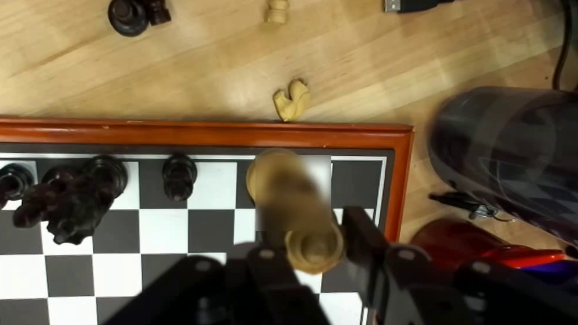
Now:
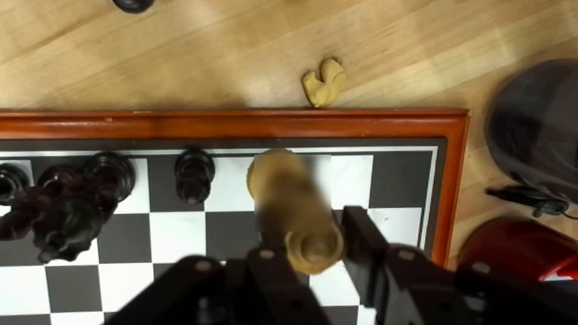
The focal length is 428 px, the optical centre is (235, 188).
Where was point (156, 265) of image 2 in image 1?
[143, 256]
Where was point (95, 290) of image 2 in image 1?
[89, 277]
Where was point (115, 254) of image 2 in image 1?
[108, 245]
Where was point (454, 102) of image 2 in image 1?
[401, 119]
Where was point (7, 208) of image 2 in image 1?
[18, 202]
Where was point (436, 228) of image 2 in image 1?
[386, 227]
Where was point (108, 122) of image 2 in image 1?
[105, 130]
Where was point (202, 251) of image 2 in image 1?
[185, 245]
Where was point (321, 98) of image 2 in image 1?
[289, 113]
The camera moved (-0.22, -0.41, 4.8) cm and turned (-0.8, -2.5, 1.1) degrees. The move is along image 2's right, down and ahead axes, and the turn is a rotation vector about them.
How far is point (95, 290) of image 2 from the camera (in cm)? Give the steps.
In image 1: (89, 277)
Lens distortion: small
Corrected for the turn = (89, 277) rotated by (0.8, 2.5, -1.1) degrees = (112, 272)
Shift in y = 272 − 290 = -18 px
Pixels from centre = 272 − 188 = 84 px
Depth = (focal length × move down − pixels from centre × move ahead) / shift = (428 × (-0.41) − 84 × 4.8) / (-18) = (-175.48 − 403.2) / (-18) = -578.68 / (-18) = 32.1 cm
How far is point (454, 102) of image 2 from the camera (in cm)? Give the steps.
In image 1: (401, 119)
Lens distortion: small
Corrected for the turn = (401, 119) rotated by (0.8, 2.5, -1.1) degrees = (422, 108)
Shift in x = 422 − 454 = -32 px
Pixels from centre = 422 − 235 = 187 px
Depth = (focal length × move right − pixels from centre × move ahead) / shift = (428 × (-0.22) − 187 × 4.8) / (-32) = (-94.16 − 897.6) / (-32) = -991.76 / (-32) = 31.0 cm
